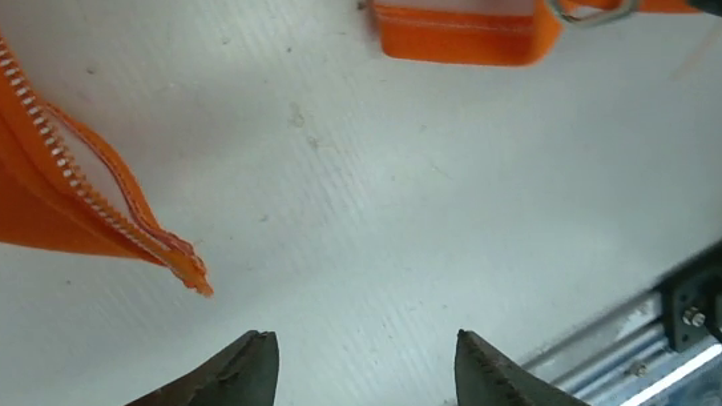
so is the zipper teeth left of the tool tip or what
Yes or no? Answer: yes
How far forward, along the gripper's axis, is the zipper teeth from the tips of the jaws? Measure in metres. A rough figure will do. Digits only. Answer: 0.03
